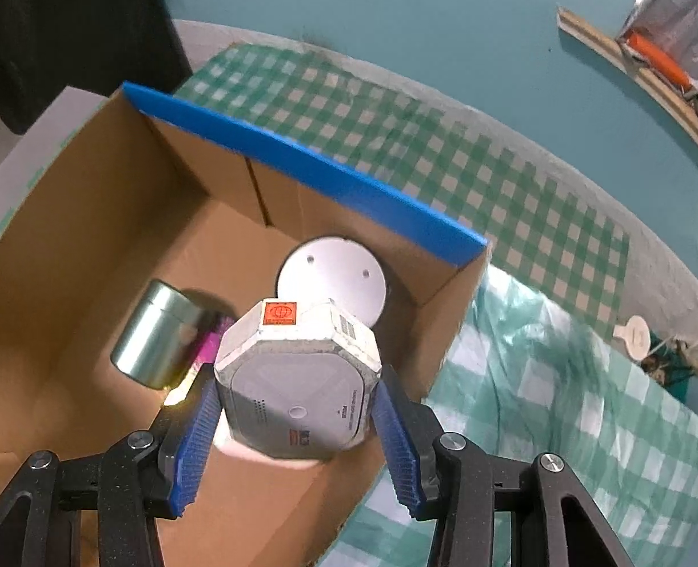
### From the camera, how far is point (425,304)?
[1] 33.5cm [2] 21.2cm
[2]

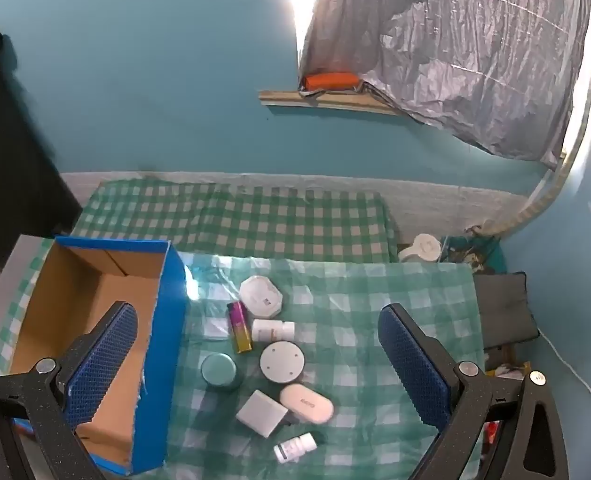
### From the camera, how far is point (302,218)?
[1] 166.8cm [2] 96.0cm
[2]

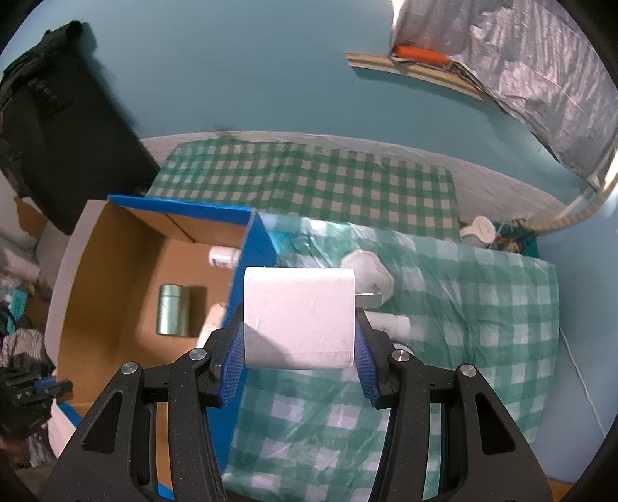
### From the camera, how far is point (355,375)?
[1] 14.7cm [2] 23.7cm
[2]

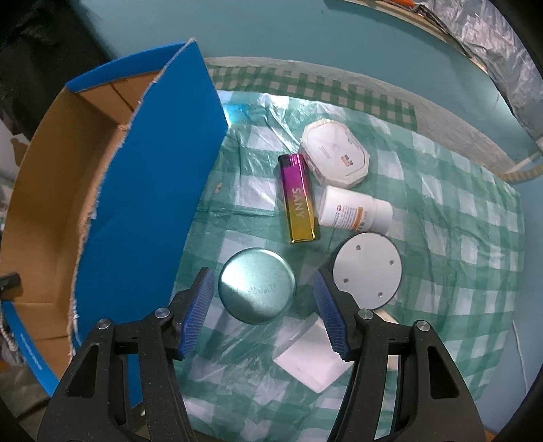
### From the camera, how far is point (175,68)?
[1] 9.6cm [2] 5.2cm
[1]

